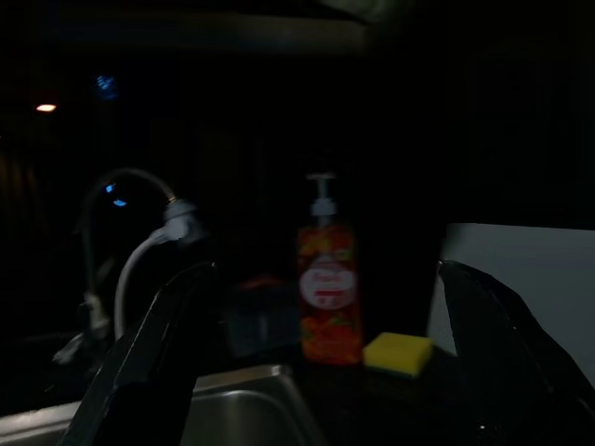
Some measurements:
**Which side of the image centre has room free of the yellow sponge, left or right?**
left

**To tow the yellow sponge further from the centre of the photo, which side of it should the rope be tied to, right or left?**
right

